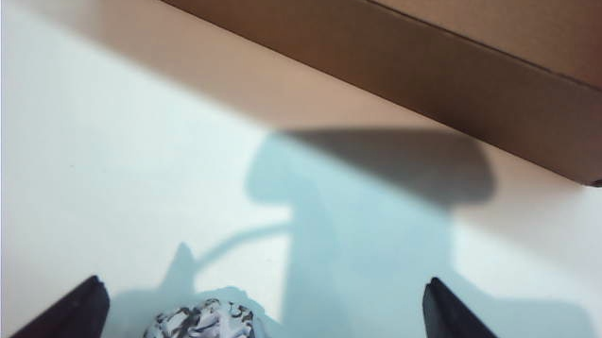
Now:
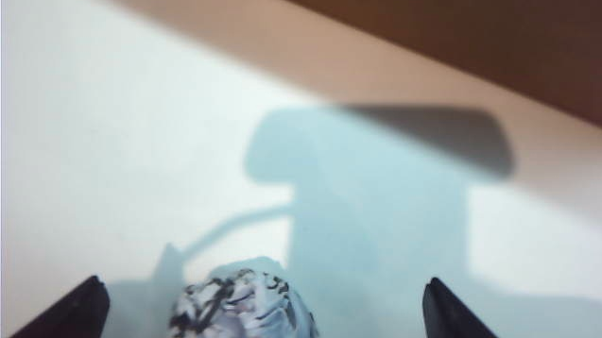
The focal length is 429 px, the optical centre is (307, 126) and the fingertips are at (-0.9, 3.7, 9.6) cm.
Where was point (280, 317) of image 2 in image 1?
out of view
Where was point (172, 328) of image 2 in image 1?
out of view
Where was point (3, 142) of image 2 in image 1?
out of view
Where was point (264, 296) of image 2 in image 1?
[228, 324]
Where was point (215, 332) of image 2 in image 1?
out of view
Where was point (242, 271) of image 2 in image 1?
[208, 301]
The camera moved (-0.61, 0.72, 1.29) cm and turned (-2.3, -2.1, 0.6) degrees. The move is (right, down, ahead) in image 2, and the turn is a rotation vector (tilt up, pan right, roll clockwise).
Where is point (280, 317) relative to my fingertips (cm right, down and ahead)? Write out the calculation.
In image 1: out of view, so can't triangulate
Depth by eye ~ 11.3 cm
Right of the camera = (x - centre x) * depth / focal length = (280 - 307) * 11.3 / 429 = -0.7 cm
Down from the camera = (y - centre y) * depth / focal length = (317 - 126) * 11.3 / 429 = 5.0 cm
Offset = (right, down, depth) - fingertips = (-0.7, 5.0, 11.3) - (-0.9, 3.7, 9.6) = (0.2, 1.3, 1.7) cm
Is that point where the fingertips would close? no
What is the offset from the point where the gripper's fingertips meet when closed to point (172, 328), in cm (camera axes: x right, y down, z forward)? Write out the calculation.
In image 1: out of view, so can't triangulate
Depth by eye ~ 11.2 cm
Right of the camera = (x - centre x) * depth / focal length = (172 - 307) * 11.2 / 429 = -3.5 cm
Down from the camera = (y - centre y) * depth / focal length = (328 - 126) * 11.2 / 429 = 5.3 cm
Offset = (right, down, depth) - fingertips = (-3.5, 5.3, 11.2) - (-0.9, 3.7, 9.6) = (-2.6, 1.6, 1.6) cm
Is that point where the fingertips would close? no
